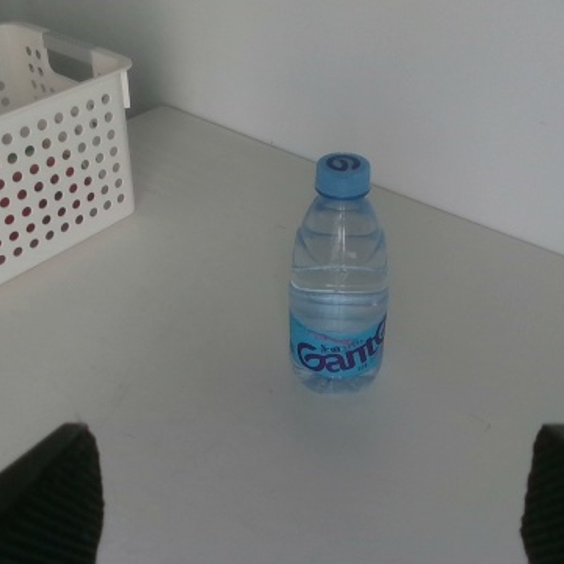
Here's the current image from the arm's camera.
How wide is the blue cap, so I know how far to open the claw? 30 millimetres.
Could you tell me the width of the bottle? 60 millimetres.
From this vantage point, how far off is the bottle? 437 millimetres.
